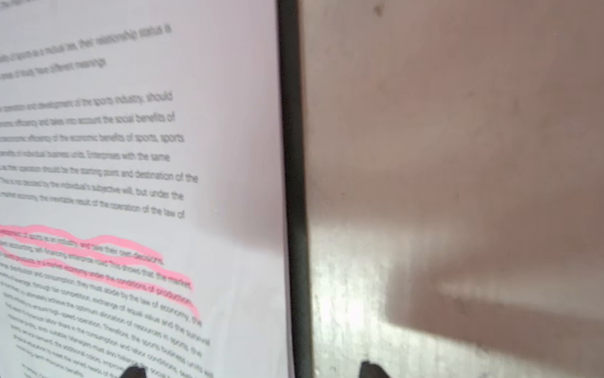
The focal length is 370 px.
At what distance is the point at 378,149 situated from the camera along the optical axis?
0.098m

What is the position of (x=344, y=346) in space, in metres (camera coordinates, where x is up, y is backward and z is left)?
(-0.046, -0.120, -0.012)

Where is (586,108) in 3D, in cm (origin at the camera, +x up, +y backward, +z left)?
(1.5, -8.2, -5.6)

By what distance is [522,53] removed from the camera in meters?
0.082

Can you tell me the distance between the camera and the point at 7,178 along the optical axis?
16.1 centimetres

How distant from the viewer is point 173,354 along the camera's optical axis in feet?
0.503

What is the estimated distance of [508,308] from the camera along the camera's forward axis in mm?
99

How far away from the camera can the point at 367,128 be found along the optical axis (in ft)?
0.320

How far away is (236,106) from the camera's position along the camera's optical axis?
0.353 feet

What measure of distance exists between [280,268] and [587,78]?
0.285ft

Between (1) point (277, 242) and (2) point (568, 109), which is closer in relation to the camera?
(2) point (568, 109)

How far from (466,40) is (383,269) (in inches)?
2.27

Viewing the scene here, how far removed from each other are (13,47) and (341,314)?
160 mm

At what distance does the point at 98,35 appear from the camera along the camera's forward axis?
118 millimetres

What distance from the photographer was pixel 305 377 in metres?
0.130

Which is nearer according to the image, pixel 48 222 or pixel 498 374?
pixel 498 374

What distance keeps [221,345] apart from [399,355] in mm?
65

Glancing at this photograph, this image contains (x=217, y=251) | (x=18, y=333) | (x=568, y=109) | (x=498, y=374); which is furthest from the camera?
(x=18, y=333)

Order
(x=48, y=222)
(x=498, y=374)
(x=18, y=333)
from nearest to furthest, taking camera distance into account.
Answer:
(x=498, y=374), (x=48, y=222), (x=18, y=333)

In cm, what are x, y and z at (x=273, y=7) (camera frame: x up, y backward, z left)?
(4.5, -9.6, 0.8)

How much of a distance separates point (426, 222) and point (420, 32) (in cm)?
4.4

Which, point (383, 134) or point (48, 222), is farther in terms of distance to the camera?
point (48, 222)

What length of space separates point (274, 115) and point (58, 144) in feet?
0.333
